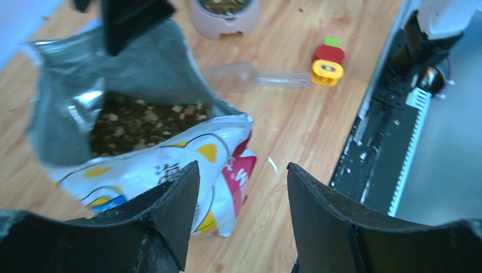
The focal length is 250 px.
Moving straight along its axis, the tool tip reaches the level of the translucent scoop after 330 mm.
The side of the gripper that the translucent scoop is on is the left.
